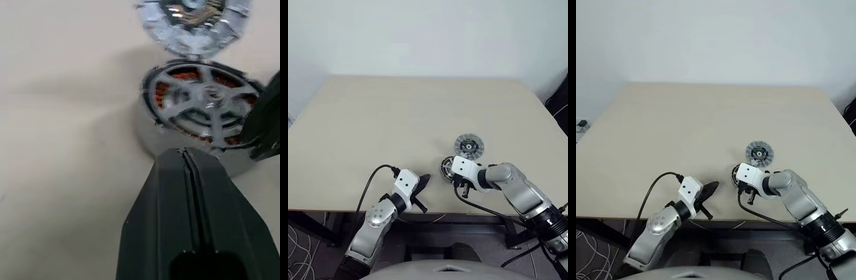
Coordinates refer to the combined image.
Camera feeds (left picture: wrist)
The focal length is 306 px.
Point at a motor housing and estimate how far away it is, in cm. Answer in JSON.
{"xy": [163, 134], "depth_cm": 16.5}
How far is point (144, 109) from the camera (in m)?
0.177
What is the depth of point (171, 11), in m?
0.186
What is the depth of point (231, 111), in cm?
19.0
